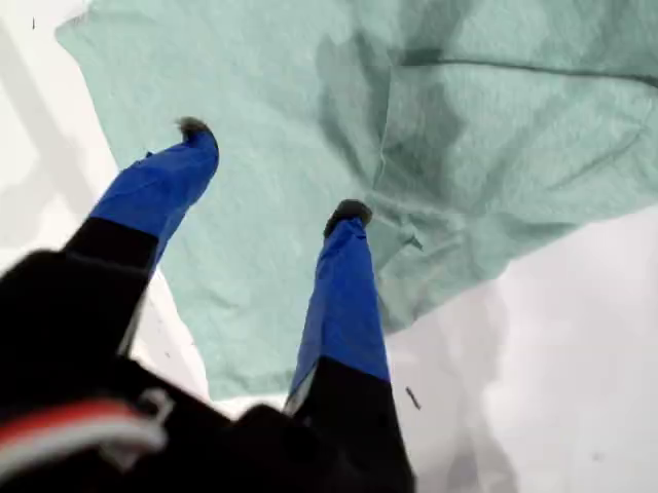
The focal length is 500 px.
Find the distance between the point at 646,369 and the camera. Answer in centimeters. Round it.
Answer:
24 cm
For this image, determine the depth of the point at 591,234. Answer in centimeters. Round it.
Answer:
22 cm
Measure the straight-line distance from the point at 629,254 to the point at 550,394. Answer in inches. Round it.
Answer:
3 in
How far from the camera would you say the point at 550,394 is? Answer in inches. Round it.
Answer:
10 in
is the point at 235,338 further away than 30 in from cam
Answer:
No
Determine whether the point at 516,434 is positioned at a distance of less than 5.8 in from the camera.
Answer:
No
